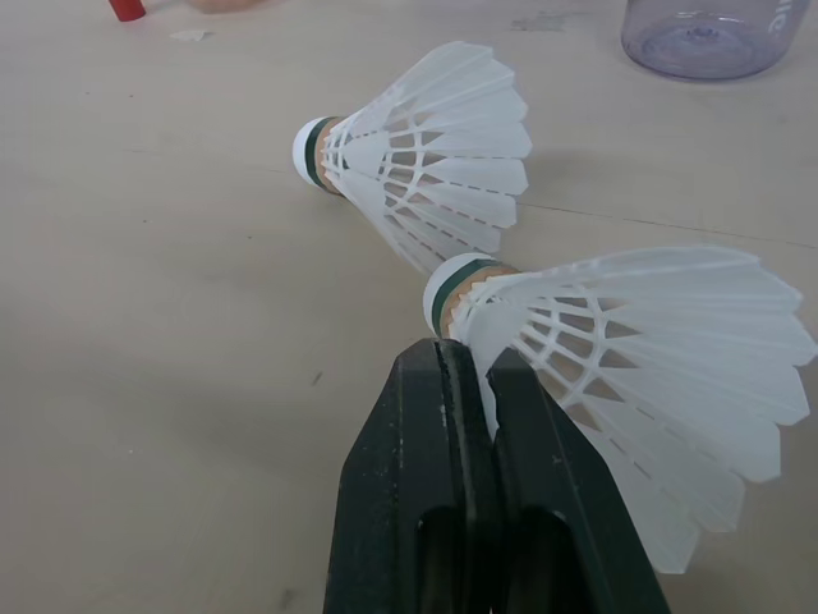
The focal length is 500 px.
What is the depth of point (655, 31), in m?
0.241
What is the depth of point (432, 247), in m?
0.154
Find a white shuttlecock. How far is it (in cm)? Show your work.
Location: (427, 163)
Edges: (361, 210), (524, 115)
Size in the image = sqrt((524 - 361)^2 + (210 - 115)^2) = 189 px
Physical size ≈ 6.1 cm
Depth = focal length * physical size / size in the image = 500 * 6.1 / 189 = 16.1 cm
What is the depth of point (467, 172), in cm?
15.8
